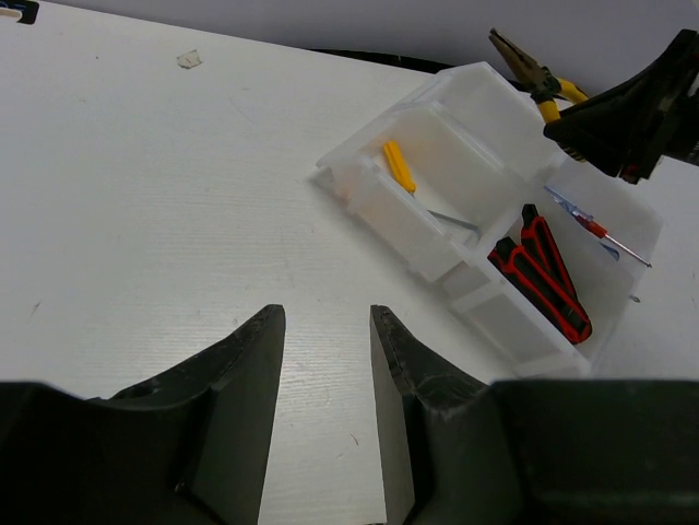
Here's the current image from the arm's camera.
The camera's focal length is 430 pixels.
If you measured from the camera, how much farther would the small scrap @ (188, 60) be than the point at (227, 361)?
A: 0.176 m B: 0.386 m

B

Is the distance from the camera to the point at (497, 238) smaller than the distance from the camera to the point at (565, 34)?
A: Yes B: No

A

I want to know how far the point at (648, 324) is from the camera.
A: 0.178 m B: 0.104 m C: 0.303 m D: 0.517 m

D

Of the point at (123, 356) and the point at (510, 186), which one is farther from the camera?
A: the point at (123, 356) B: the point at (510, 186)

B

